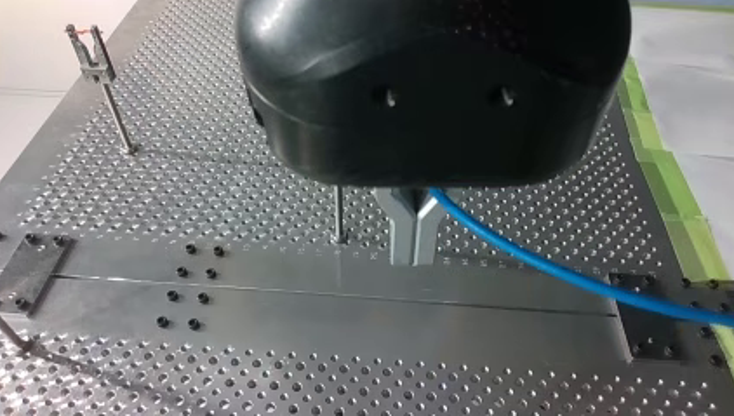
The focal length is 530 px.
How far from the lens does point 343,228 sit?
0.585 meters

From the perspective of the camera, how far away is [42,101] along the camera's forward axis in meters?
1.878

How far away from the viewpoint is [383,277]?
1.821 feet

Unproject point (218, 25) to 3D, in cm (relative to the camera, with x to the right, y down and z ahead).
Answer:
(-25.1, -30.8, 90.4)

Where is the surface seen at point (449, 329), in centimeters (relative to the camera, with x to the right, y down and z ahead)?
(8.1, 11.9, 51.4)

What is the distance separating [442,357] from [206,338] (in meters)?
0.224

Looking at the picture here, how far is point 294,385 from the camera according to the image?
471 millimetres

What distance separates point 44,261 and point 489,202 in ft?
1.618

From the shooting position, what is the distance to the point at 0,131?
1.766 meters

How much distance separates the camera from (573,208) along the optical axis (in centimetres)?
63.2

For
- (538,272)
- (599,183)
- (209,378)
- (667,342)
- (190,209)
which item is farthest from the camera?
(599,183)

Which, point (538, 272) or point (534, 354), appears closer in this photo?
point (534, 354)

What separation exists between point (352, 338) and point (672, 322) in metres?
0.316

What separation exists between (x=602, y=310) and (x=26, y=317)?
1.860 ft

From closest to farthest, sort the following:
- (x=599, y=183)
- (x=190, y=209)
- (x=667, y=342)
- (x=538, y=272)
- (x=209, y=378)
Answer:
1. (x=209, y=378)
2. (x=667, y=342)
3. (x=538, y=272)
4. (x=190, y=209)
5. (x=599, y=183)

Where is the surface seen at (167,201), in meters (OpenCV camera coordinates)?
(-0.233, -0.008, 0.624)

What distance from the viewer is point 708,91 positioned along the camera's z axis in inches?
31.84

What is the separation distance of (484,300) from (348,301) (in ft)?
0.455

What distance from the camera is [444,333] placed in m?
0.511

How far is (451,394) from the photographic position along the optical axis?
0.469m

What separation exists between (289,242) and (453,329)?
0.658 feet

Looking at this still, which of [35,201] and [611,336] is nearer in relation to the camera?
[611,336]

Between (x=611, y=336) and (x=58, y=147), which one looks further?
(x=58, y=147)
